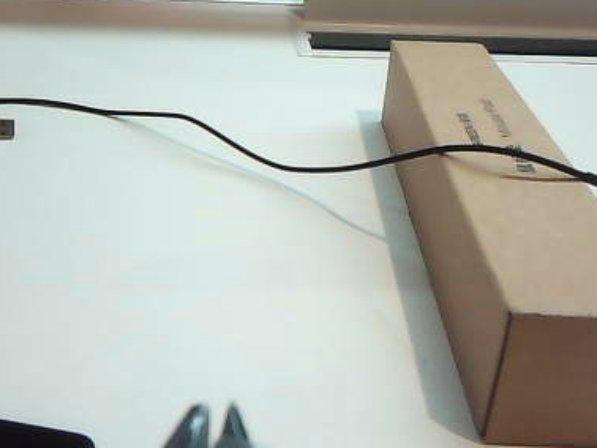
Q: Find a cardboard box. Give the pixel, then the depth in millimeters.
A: (x=525, y=257), 291 millimeters
